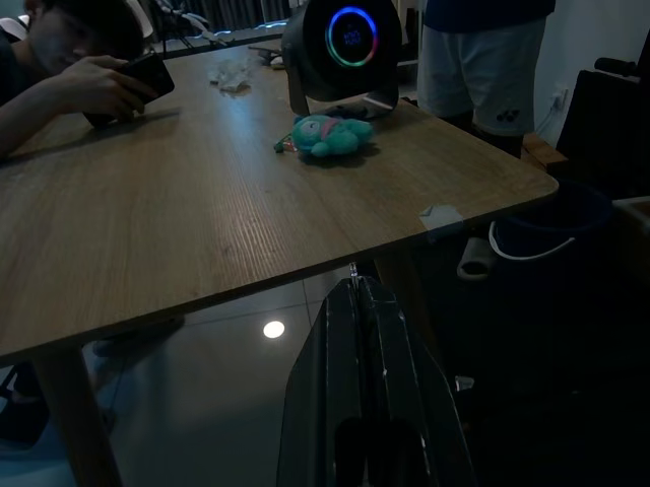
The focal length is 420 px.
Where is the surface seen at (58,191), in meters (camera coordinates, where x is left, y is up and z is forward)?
(0.322, 0.060, 0.495)

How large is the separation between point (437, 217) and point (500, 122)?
2.702 feet

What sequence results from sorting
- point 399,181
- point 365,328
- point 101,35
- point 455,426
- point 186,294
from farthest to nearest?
point 101,35, point 399,181, point 186,294, point 365,328, point 455,426

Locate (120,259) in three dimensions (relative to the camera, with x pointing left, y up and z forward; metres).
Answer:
(0.176, -0.015, 0.352)

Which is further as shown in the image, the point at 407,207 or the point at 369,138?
the point at 369,138

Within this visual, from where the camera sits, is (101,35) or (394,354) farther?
(101,35)

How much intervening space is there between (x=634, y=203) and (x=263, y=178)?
3.242 ft

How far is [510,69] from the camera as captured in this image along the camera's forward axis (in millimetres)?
964

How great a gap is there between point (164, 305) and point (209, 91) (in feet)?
2.026

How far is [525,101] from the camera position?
39.38 inches

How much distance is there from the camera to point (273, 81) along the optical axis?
31.69 inches

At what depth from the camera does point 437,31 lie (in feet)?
3.385

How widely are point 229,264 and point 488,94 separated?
913mm

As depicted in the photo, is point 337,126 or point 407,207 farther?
point 337,126

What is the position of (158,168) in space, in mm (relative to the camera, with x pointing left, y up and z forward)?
(207, 90, 510)

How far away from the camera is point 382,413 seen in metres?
0.066

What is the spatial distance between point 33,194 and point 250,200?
11.54 inches

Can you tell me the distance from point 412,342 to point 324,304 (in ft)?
0.075

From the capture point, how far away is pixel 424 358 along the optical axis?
0.075 m

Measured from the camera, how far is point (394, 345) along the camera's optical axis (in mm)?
76

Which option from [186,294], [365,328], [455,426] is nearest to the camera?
[455,426]

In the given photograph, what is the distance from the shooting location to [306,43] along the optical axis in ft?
1.553

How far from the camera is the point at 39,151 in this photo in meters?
0.632
